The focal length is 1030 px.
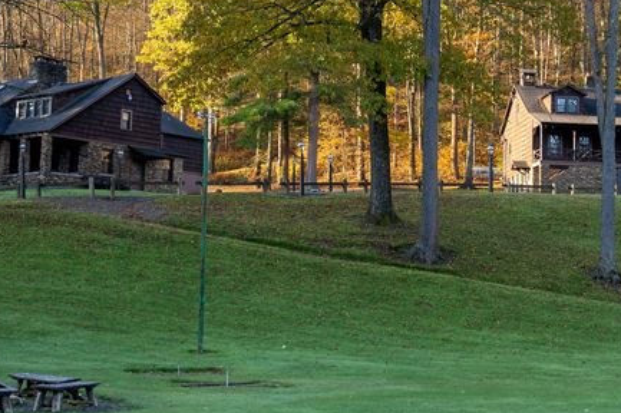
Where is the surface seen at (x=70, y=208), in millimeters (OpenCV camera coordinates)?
(-8017, 36, 35867)

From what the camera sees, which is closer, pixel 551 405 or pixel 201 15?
pixel 551 405

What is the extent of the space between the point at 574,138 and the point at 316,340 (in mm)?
37054

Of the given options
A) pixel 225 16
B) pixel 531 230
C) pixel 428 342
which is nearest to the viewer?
pixel 428 342

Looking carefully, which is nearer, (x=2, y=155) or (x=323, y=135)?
(x=2, y=155)

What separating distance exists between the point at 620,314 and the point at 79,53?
59.8 meters

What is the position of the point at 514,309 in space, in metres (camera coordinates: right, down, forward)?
(5.30, 2.67, 26.78)

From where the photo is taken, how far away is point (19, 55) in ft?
234

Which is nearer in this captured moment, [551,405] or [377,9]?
[551,405]

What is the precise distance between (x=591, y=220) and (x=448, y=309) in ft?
46.5

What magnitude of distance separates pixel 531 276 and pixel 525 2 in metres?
8.57

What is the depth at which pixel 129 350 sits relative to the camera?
20.8 meters

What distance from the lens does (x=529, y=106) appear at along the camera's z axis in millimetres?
57941

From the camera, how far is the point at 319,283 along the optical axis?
27807 mm

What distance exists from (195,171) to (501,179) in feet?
66.2

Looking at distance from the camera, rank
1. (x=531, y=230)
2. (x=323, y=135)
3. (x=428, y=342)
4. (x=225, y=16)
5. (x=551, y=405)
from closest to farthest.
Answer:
(x=551, y=405) < (x=428, y=342) < (x=225, y=16) < (x=531, y=230) < (x=323, y=135)

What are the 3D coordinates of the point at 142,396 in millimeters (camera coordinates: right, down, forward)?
(-2334, 2656, 15056)

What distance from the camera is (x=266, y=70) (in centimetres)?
2960

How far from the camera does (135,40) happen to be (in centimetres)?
7884

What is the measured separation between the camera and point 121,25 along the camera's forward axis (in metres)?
80.6

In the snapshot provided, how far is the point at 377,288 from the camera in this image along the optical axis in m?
27.5

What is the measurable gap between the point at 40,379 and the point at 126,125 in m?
39.9

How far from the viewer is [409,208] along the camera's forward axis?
38199 mm
